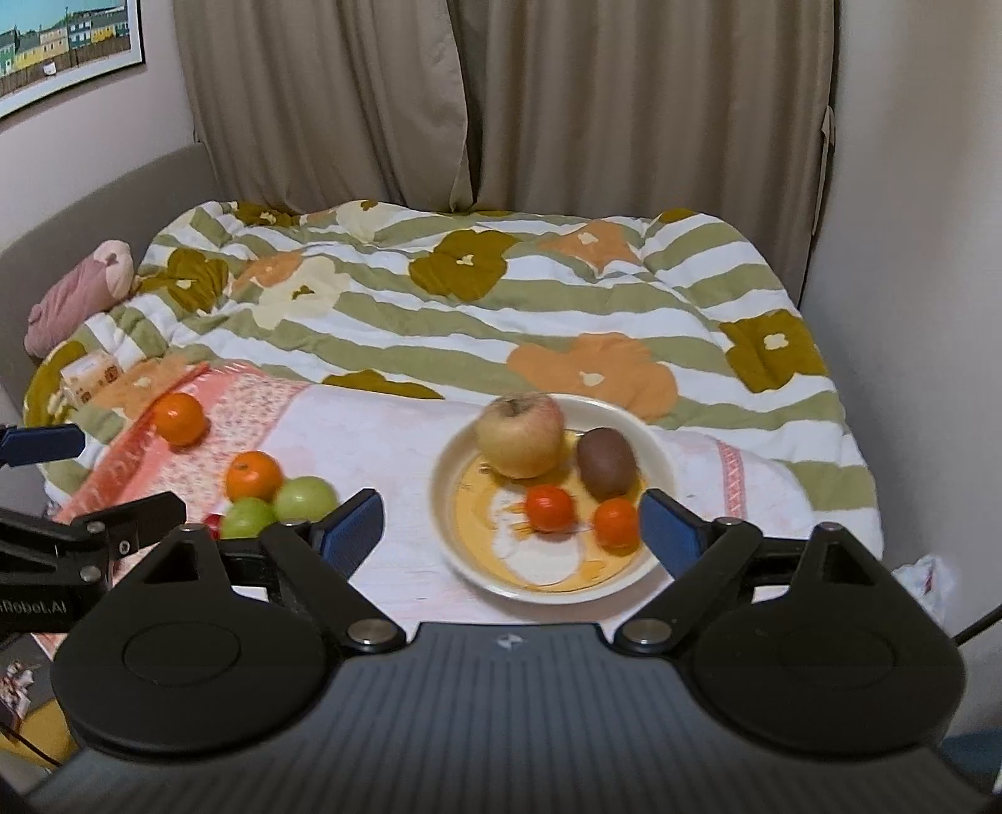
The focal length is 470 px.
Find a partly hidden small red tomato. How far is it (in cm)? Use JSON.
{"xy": [551, 513], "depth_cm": 33.1}
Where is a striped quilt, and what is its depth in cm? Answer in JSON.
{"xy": [666, 317], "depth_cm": 83.4}
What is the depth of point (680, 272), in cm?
102.6
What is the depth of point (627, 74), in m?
1.05
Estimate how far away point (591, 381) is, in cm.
76.2
